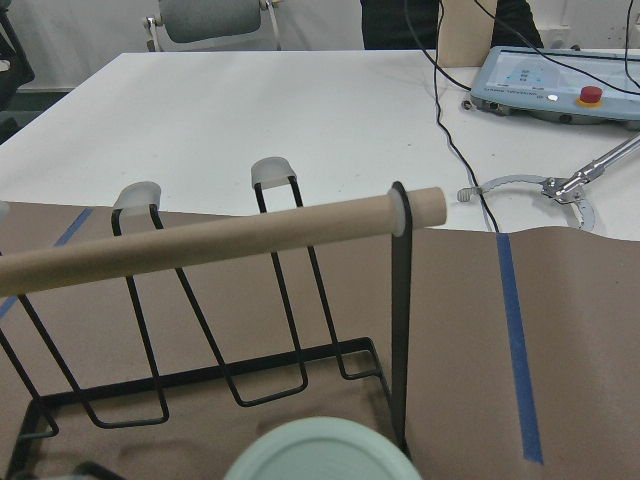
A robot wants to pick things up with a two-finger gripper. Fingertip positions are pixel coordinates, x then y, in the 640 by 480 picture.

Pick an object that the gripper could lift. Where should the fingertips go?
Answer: [[26, 336], [167, 321]]

